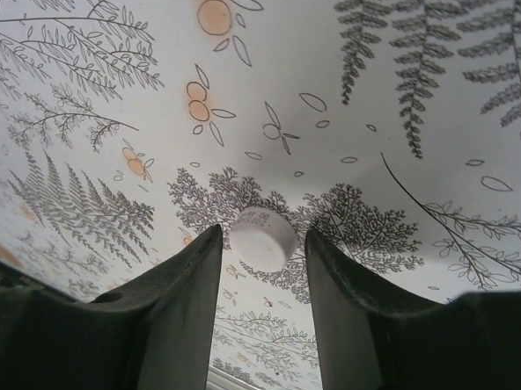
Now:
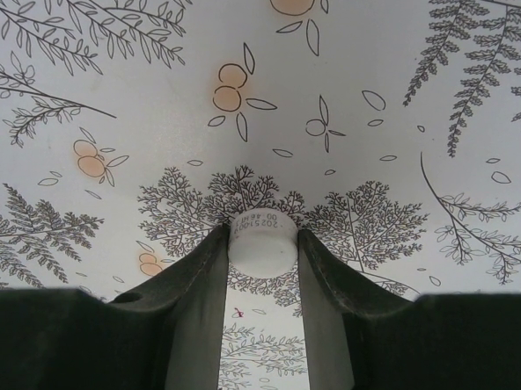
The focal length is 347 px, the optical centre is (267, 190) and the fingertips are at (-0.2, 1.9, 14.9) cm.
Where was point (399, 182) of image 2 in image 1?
[369, 185]
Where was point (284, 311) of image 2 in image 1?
[305, 308]
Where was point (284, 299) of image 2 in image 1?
[302, 296]
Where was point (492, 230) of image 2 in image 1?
[511, 251]
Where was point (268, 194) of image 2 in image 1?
[255, 193]
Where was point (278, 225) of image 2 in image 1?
[266, 224]
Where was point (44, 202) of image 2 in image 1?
[120, 192]
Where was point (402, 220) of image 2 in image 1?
[389, 228]
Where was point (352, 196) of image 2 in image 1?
[327, 198]
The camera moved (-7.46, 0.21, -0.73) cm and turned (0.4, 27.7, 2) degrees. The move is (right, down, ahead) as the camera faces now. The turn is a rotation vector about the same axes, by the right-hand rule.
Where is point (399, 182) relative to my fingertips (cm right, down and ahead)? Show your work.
Same point in image 1: (369, 185)
Lens distortion: small
Corrected for the turn = (369, 185) rotated by (-0.4, -27.7, -2) degrees = (197, 187)
Disparity in x = 197 - 399 = -202 px
Pixels from centre = 197 - 267 = -70 px
Depth = (focal length · move right - pixels from centre · move ahead) / disparity = (347 · (-7.46) - (-70) · (-0.73)) / (-202) = (-2588.62 - 51.1) / (-202) = -2639.72 / (-202) = 13.1 cm
Right of the camera = (x - centre x) · depth / focal length = (399 - 267) · 13.1 / 347 = 5.0 cm
Down from the camera = (y - centre y) · depth / focal length = (182 - 190) · 13.1 / 347 = -0.3 cm
From the fingertips = (right, down, depth) - fingertips = (5.0, -0.3, 13.1) - (-0.2, 1.9, 14.9) = (5.2, -2.2, -1.8) cm
If I closed now, would that point be between the fingertips? no
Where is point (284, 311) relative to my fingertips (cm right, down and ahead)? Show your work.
Same point in image 1: (305, 308)
Lens distortion: small
Corrected for the turn = (305, 308) rotated by (-0.4, -27.7, -2) degrees = (135, 320)
Disparity in x = 135 - 284 = -149 px
Pixels from centre = 135 - 267 = -132 px
Depth = (focal length · move right - pixels from centre · move ahead) / disparity = (347 · (-7.46) - (-132) · (-0.73)) / (-149) = (-2588.62 - 96.36) / (-149) = -2684.98 / (-149) = 18.0 cm
Right of the camera = (x - centre x) · depth / focal length = (284 - 267) · 18.0 / 347 = 0.9 cm
Down from the camera = (y - centre y) · depth / focal length = (311 - 190) · 18.0 / 347 = 6.3 cm
From the fingertips = (right, down, depth) - fingertips = (0.9, 6.3, 18.0) - (-0.2, 1.9, 14.9) = (1.1, 4.4, 3.1) cm
If I closed now, would that point be between the fingertips? no
